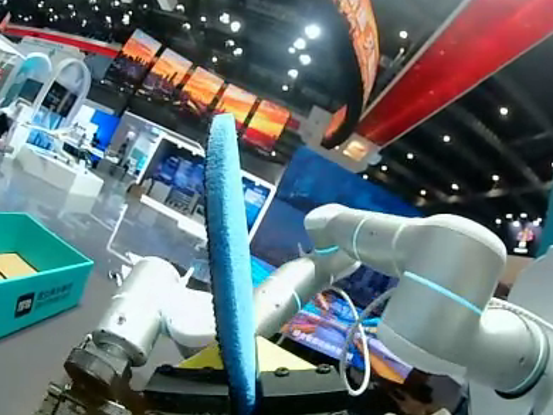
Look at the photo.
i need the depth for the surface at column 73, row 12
Relative to the camera, the surface at column 73, row 12 sits at a depth of 5.098 metres.
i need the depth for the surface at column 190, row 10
Relative to the camera, the surface at column 190, row 10 sits at a depth of 5.181 metres.
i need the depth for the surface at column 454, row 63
Relative to the camera, the surface at column 454, row 63 sits at a depth of 3.500 metres.
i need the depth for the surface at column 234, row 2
Relative to the camera, the surface at column 234, row 2 sits at a depth of 4.628 metres.
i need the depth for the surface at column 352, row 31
Relative to the camera, the surface at column 352, row 31 sits at a depth of 3.799 metres.
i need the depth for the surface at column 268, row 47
Relative to the camera, the surface at column 268, row 47 sits at a depth of 5.595 metres.
